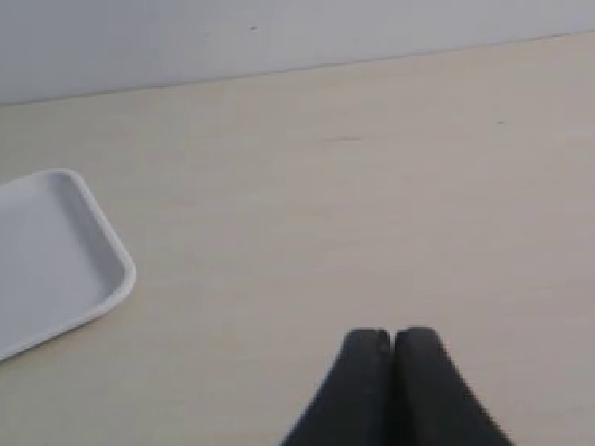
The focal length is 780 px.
Query: How far would the fingers have to move in a straight line to touch the white tray near 15,264? Round it.
Result: 0.44 m.
